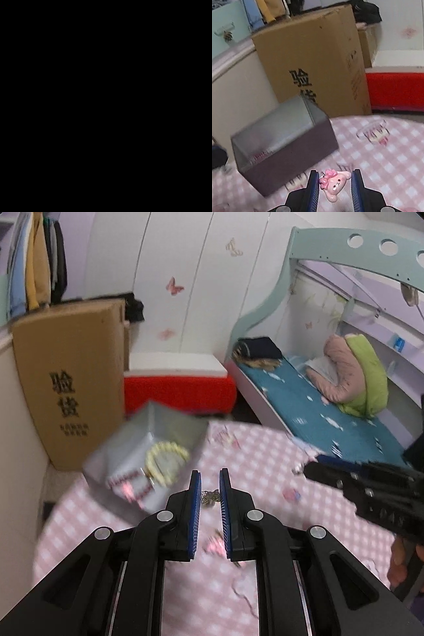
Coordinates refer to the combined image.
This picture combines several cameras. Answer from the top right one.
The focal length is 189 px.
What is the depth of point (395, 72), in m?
1.114
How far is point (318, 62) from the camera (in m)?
0.794
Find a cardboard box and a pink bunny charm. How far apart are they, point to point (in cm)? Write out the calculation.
Cardboard box: at (317, 61), depth ≈ 79.3 cm
Pink bunny charm: at (335, 188), depth ≈ 11.9 cm
Gap across the image ≈ 34.3 cm
Depth gap = 79.3 - 11.9 = 67.4 cm
Total distance = sqrt(gap across the image^2 + depth gap^2) = sqrt(34.3^2 + 67.4^2) = 75.6 cm
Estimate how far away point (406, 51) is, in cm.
124.8
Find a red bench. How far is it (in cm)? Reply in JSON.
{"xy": [420, 85], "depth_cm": 107.8}
